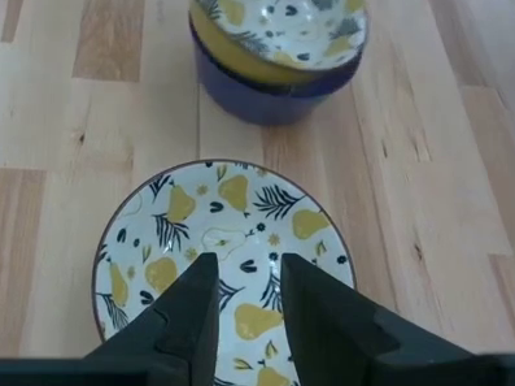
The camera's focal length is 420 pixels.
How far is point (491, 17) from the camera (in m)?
0.404
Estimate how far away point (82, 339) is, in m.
0.223
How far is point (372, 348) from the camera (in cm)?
6.0
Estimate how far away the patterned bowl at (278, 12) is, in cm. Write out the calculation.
Physical size ≈ 10.9 cm
Edge pixels: (193, 21), (366, 21)
Size in the image = 366 − 193 = 173 px
Depth = focal length × physical size ÷ size in the image = 420 × 10.9 ÷ 173 = 26.5 cm
